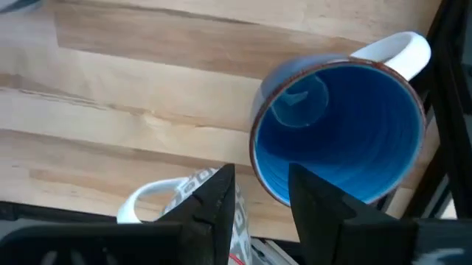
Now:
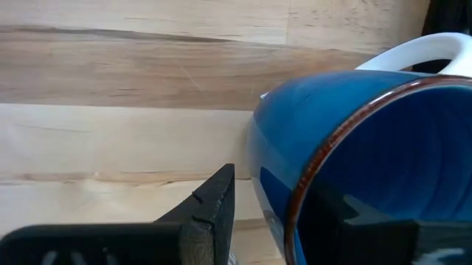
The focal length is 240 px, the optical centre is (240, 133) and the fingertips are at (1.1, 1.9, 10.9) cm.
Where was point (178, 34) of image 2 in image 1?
[220, 16]
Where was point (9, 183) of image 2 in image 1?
[99, 108]
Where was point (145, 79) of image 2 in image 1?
[191, 48]
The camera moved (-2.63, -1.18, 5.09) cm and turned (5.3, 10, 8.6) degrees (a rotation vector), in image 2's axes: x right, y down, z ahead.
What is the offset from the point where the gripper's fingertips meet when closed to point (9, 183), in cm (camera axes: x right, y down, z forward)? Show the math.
Match in image 1: (99, 108)
Lens distortion: small
Without the rotation = (99, 108) rotated by (-5.3, -10, -8.6) degrees = (35, 156)
Disparity in y = 156 - 183 = -27 px
Pixels from centre = 156 - 133 = 23 px
Depth = (focal length * move down - pixels from centre * move ahead) / disparity = (240 * (-1.18) - 23 * 5.09) / (-27) = (-283.2 - 117.07) / (-27) = -400.27 / (-27) = 14.8 cm
Right of the camera ~ -14.4 cm
Down from the camera ~ 3.1 cm
From the fingertips = (right, down, depth) - fingertips = (-14.4, 3.1, 14.8) - (1.1, 1.9, 10.9) = (-15.5, 1.2, 3.9) cm
Between the fingers? no
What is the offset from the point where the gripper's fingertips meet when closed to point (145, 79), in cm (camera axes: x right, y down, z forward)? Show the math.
Match in image 1: (191, 48)
Lens distortion: small
Without the rotation = (191, 48) rotated by (-5.3, -10, -8.6) degrees = (136, 80)
Disparity in x = 136 - 145 = -9 px, too small to triangulate
Depth by eye ~ 14.4 cm
Right of the camera = (x - centre x) * depth / focal length = (145 - 240) * 14.4 / 240 = -5.7 cm
Down from the camera = (y - centre y) * depth / focal length = (79 - 133) * 14.4 / 240 = -3.2 cm
From the fingertips = (right, down, depth) - fingertips = (-5.7, -3.2, 14.4) - (1.1, 1.9, 10.9) = (-6.8, -5.1, 3.5) cm
Between the fingers? no
